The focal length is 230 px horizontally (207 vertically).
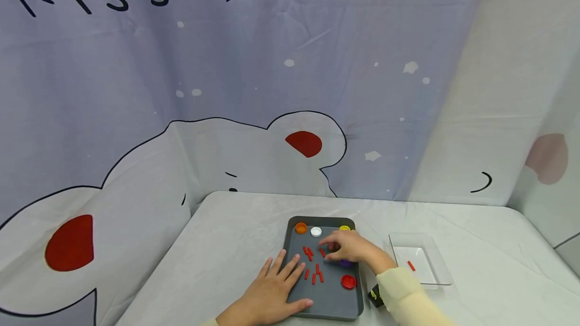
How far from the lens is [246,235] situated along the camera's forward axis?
67.9cm

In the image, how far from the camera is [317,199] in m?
0.81

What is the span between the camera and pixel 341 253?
0.54 m

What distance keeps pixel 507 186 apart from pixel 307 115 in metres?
0.64

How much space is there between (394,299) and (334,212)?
1.095 feet

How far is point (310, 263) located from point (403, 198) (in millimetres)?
393

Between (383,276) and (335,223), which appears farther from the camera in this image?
(335,223)

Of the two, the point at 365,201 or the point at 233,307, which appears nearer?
the point at 233,307

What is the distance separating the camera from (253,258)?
61.7cm

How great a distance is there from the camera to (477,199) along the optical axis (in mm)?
706

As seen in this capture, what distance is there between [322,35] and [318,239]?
0.56 metres

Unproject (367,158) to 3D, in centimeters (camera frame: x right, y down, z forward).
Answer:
(22.8, -1.3, 67.3)

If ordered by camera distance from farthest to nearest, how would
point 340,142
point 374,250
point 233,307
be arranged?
1. point 340,142
2. point 374,250
3. point 233,307

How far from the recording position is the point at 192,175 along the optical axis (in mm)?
770

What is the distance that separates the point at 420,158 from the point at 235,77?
557 millimetres

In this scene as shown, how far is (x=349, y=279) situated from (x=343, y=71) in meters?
0.53

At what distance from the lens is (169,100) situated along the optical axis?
0.64 metres

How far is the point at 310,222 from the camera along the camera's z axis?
682mm

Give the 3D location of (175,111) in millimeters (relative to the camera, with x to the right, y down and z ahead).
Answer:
(-315, -156, 657)

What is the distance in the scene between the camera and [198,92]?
24.40 inches

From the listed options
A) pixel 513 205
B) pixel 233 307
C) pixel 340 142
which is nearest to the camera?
pixel 233 307

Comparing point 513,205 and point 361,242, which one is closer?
point 361,242

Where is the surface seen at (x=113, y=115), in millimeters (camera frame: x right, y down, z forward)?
(-383, -116, 522)
